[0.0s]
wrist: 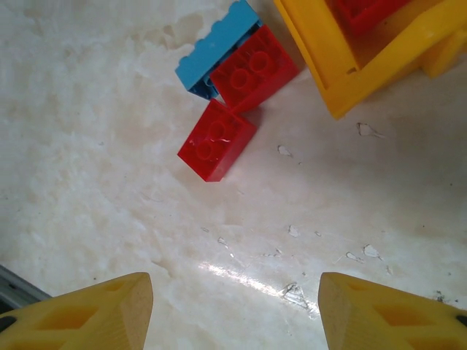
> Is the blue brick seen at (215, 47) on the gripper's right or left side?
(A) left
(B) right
(A)
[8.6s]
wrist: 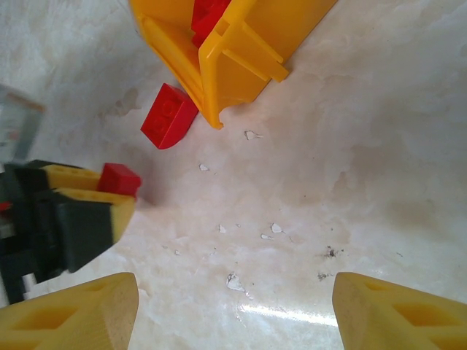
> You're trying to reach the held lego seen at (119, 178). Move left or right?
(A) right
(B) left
(B)
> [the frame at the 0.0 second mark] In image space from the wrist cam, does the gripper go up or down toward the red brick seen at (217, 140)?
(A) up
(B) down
(A)
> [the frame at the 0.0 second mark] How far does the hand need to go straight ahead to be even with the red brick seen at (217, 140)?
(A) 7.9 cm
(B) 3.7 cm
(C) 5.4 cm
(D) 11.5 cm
(D)
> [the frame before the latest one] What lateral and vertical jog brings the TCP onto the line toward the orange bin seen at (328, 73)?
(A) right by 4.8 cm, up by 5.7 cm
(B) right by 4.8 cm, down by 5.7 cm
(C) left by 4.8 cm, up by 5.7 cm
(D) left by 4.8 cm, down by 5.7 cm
(A)
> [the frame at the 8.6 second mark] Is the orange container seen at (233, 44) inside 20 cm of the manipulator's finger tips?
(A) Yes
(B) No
(A)
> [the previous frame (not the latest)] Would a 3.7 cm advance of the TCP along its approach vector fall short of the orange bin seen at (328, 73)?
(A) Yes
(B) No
(A)
